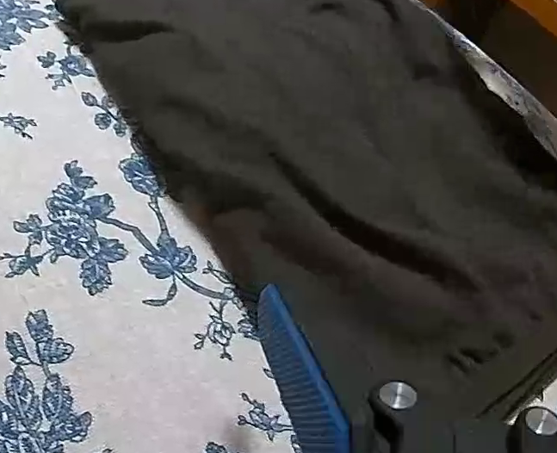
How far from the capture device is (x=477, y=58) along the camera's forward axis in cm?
34.7

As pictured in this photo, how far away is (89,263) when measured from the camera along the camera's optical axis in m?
0.166

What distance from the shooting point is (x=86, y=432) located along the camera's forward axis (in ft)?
0.438

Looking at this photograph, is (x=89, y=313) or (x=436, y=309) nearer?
(x=89, y=313)

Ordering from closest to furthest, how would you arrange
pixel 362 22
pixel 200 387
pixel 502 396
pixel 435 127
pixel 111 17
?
pixel 200 387, pixel 502 396, pixel 111 17, pixel 435 127, pixel 362 22

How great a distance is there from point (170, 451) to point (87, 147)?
0.119 m

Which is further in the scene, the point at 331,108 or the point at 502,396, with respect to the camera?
the point at 331,108

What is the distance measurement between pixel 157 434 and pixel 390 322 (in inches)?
3.42

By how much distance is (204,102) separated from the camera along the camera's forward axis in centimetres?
20.2

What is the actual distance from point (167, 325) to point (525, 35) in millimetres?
1425

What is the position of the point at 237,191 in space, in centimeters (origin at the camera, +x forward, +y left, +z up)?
(18.9, 1.5, 1.2)

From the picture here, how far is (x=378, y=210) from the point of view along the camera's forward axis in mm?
203

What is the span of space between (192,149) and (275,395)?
94 mm

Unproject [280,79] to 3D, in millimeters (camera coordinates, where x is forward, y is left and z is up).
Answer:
(230, -2, 63)

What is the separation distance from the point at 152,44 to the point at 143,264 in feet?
0.333

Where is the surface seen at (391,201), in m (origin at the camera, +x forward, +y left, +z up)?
(0.209, -0.045, 0.009)

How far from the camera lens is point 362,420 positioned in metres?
0.081

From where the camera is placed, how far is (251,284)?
0.581 ft

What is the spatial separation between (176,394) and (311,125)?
12.0cm

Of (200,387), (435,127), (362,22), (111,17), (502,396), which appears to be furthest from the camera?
(362,22)

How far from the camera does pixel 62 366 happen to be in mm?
142

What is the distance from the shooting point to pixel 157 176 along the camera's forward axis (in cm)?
19.8

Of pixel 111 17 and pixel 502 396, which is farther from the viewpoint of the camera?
pixel 111 17
